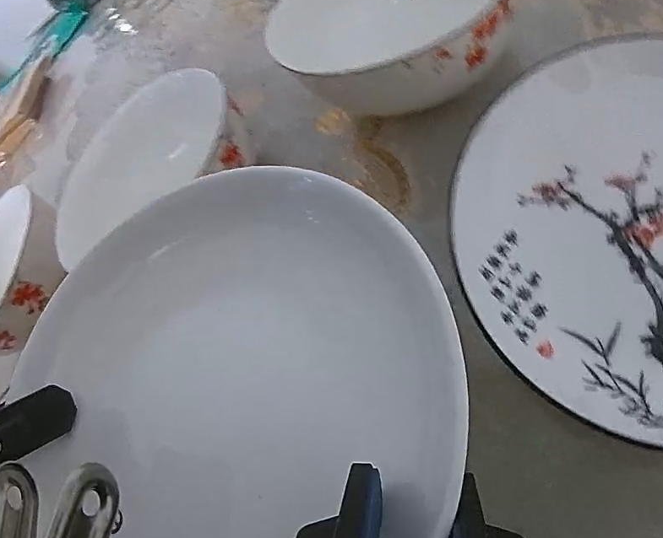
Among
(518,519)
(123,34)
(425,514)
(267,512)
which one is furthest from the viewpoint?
(123,34)

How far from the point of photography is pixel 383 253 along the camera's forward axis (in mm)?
141

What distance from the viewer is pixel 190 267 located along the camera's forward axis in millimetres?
184

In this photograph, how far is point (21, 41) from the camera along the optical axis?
0.904 meters

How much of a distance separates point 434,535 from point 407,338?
52 millimetres

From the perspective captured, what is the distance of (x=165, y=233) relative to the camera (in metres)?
0.187

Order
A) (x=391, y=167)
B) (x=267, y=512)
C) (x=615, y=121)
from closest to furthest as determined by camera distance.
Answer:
(x=267, y=512) → (x=615, y=121) → (x=391, y=167)

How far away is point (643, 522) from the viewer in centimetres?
14.0

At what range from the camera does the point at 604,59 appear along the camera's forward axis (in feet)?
0.633

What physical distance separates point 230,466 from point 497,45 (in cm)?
20.3

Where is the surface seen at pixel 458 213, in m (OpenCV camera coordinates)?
(0.046, -0.021, 0.190)

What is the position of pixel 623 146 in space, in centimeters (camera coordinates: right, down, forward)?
(12.0, -5.7, 19.2)

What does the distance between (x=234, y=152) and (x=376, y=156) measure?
0.072 m

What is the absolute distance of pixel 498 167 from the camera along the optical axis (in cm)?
20.1

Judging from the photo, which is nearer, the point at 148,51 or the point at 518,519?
the point at 518,519

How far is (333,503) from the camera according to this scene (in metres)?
0.129

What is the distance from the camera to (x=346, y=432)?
13.6 centimetres

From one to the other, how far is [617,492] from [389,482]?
93 millimetres

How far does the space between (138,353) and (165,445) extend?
3.7 centimetres

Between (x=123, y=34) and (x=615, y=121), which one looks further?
(x=123, y=34)

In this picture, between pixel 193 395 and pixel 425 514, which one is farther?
pixel 193 395

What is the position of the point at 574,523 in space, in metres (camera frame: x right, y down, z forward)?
(0.084, 0.088, 0.152)

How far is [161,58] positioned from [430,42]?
339 millimetres
